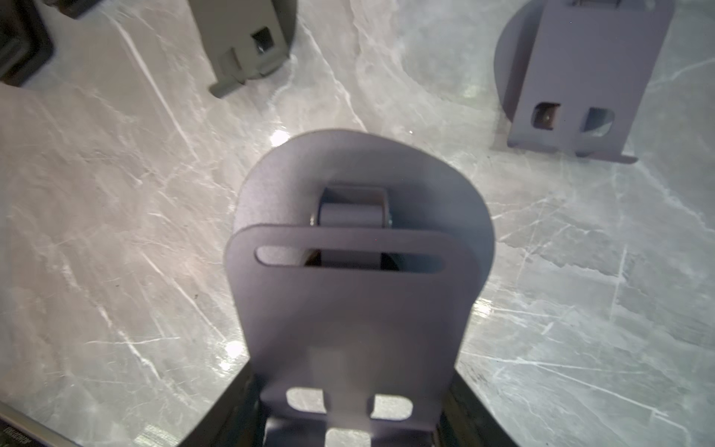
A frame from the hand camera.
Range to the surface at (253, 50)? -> ~0.177 m
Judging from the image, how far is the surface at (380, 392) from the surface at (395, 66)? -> ~0.184 m
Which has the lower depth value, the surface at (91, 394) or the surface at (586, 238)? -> the surface at (586, 238)
